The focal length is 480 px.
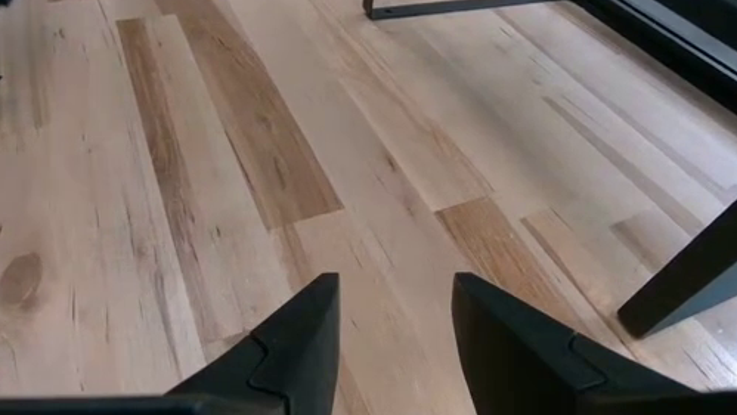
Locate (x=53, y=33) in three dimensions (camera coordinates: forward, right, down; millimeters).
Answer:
(336, -223, -124)

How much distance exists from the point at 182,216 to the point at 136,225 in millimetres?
22

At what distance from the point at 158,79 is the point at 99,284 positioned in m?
0.160

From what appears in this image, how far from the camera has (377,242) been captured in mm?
244

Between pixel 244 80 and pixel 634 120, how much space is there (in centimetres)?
27.7

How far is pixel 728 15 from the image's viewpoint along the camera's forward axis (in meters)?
0.154

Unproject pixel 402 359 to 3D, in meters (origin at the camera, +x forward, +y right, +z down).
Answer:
(0.204, 0.015, 0.065)

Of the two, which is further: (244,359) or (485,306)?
(485,306)

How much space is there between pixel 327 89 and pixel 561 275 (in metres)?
0.190

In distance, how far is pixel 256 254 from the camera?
230 millimetres

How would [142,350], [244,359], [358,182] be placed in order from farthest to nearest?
[358,182] > [142,350] > [244,359]

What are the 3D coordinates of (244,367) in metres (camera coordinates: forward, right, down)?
(0.064, -0.017, 0.021)

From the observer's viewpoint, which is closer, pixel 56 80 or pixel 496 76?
pixel 56 80

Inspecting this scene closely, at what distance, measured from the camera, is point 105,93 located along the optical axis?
0.977ft

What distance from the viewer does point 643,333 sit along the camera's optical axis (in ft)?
0.722

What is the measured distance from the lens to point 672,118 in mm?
353

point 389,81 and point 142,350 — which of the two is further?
point 389,81

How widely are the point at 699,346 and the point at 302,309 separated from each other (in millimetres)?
224

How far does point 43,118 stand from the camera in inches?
10.86

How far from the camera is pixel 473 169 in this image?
0.290 metres

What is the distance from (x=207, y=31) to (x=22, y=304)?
0.237m

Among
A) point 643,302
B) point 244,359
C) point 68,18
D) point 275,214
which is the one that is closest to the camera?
point 244,359

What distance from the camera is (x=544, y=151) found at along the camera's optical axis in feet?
1.019
